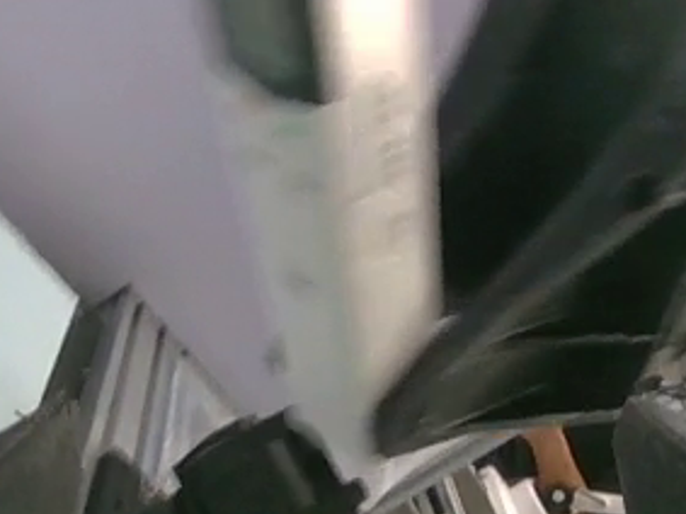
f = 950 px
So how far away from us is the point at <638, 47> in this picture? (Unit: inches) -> 9.2 inches
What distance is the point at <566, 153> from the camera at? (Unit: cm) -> 24.8 centimetres
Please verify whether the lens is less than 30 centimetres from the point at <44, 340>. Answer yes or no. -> no
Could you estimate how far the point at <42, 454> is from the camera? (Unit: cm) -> 12.6 centimetres
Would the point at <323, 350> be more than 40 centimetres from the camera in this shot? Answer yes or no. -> no
